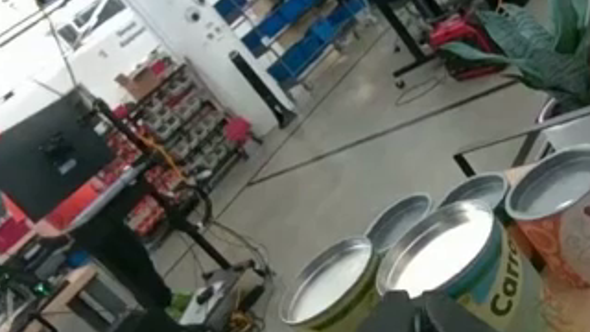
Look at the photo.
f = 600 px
Depth reading at the cans at [456, 259] (meters)? Tell me briefly.
Answer:
Its depth is about 0.26 metres.
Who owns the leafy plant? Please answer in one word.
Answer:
Unknown
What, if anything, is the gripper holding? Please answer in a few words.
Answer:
Nothing that can be seen.
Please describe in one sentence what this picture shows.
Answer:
The picture shows a tilted view of a workshop-like room with several colourful, metal-rimmed cylindrical containers in the foreground, a dark monitor on the left, shelving with bins in the background and a leafy plant at the upper right.
Could you check if point [70, 139] is closer to the camera than 2 metres? True or false?
Answer:
False
Is point [448, 30] less than 3 metres away from where the picture was taken? True or false?
Answer:
False
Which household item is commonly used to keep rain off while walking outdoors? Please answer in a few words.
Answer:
An umbrella.
